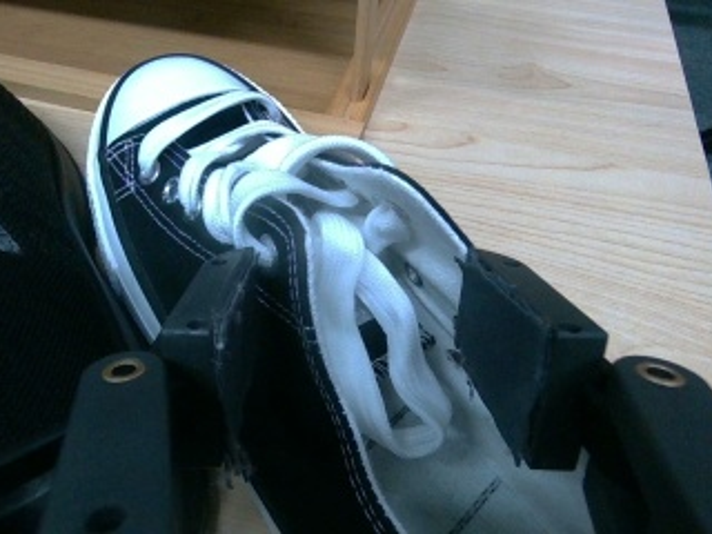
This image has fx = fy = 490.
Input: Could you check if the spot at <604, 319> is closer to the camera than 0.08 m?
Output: no
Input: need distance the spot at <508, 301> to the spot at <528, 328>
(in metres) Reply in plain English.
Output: I get 0.007 m.
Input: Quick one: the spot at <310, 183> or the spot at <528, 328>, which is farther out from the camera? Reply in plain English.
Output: The spot at <310, 183>.
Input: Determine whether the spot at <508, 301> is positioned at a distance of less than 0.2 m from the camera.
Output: yes
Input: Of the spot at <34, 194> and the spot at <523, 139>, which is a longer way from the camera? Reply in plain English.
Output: I think the spot at <523, 139>.
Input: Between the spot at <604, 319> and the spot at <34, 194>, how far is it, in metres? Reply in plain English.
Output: Just about 0.203 m.
